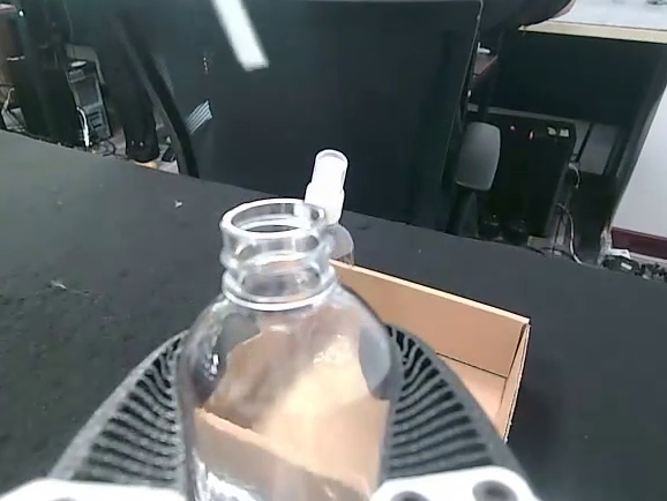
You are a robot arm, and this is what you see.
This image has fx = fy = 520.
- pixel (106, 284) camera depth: 0.410 metres.
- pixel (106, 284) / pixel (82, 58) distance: 1.940 metres.
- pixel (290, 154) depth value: 0.674 metres.
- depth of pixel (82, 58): 2.005 metres.
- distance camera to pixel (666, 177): 1.596 metres.
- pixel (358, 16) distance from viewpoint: 0.522 metres.
